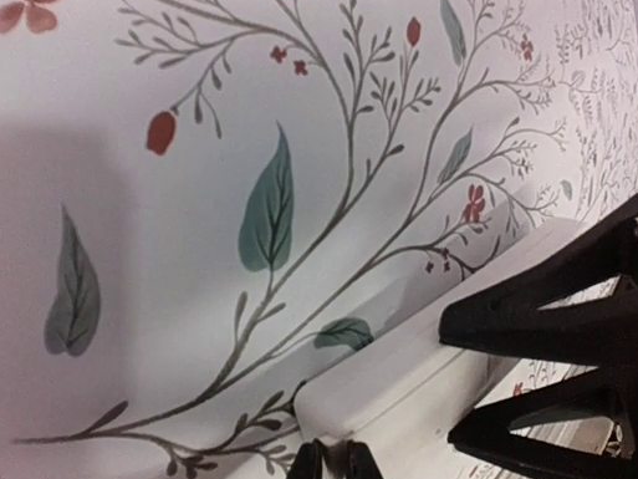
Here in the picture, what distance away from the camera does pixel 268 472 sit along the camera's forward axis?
10.2 centimetres

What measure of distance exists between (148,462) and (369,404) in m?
0.053

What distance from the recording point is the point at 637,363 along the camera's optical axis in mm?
72

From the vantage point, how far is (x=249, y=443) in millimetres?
97

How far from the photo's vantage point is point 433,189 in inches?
5.15

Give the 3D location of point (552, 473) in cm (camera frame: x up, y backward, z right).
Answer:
(-6.8, -9.7, 6.7)

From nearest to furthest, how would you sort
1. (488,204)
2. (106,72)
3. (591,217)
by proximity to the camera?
1. (106,72)
2. (488,204)
3. (591,217)

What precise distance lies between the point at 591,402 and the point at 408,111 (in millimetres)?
119

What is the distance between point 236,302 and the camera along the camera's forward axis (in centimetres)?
9.1

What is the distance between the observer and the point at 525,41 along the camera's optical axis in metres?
0.167

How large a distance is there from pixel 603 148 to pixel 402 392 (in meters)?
0.294

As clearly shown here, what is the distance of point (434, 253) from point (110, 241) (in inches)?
3.95

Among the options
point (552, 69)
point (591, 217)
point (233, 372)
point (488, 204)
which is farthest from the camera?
point (591, 217)

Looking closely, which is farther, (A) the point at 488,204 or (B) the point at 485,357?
(A) the point at 488,204

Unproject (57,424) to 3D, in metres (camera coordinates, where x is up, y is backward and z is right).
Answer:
(-0.036, -0.067, -0.051)

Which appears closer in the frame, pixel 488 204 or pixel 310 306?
pixel 310 306

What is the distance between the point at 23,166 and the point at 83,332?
0.105ft

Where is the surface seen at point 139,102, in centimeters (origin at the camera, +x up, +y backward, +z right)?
(2.5, -7.1, -3.3)

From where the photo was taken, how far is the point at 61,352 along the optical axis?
0.067 metres

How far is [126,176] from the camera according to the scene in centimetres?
7.2

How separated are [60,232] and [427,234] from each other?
0.104 meters

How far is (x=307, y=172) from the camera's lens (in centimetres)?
9.8

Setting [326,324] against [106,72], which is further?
[326,324]
